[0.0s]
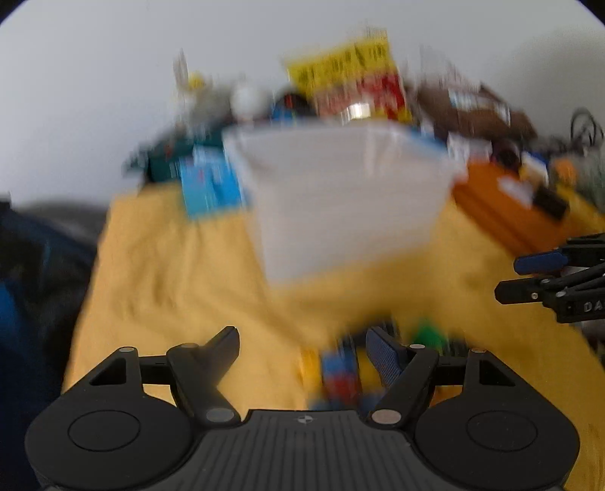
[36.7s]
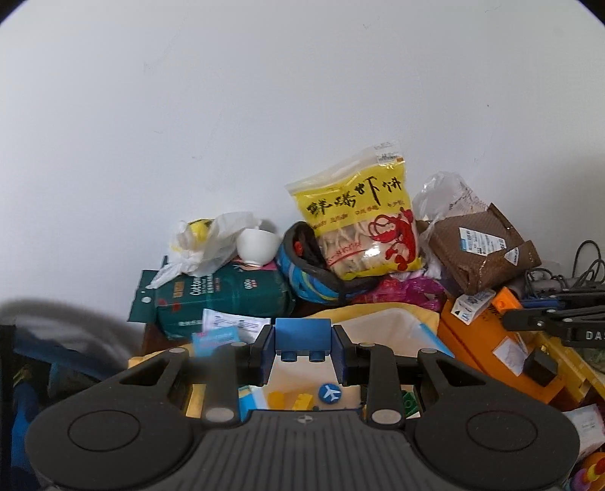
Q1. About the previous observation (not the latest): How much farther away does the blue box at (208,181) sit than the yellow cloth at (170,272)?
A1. 0.060 m

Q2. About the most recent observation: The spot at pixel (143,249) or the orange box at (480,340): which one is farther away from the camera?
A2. The spot at pixel (143,249)

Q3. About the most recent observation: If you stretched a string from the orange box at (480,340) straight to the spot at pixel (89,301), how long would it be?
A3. 0.977 m

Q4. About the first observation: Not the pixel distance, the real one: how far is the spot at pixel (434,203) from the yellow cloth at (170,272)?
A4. 0.345 m

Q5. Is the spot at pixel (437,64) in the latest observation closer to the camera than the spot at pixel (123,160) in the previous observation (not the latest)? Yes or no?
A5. Yes

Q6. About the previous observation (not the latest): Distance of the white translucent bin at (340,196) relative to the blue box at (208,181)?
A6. 0.233 m

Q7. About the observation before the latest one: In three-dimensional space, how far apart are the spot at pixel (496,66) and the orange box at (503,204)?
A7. 0.646 m

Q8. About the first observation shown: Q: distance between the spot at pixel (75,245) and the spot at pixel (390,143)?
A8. 0.740 m

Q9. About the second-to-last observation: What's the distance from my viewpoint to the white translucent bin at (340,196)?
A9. 0.254 m

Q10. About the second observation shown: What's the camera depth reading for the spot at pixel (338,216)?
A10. 0.604 m

